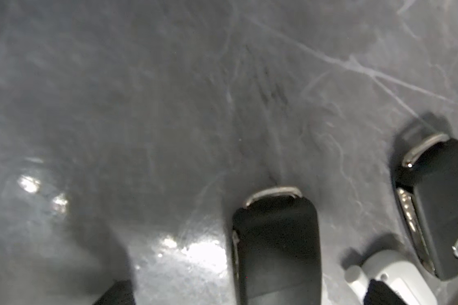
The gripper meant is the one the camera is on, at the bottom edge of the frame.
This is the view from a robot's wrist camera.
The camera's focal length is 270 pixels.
**How far forward must the end effector still travel before its fingertips come level with the car key at (274, 266)?**
0.3 in

**If the end effector should aim straight at the car key at (274, 266), what in-plane move is needed?**
0.3 in right, then 0.2 in up

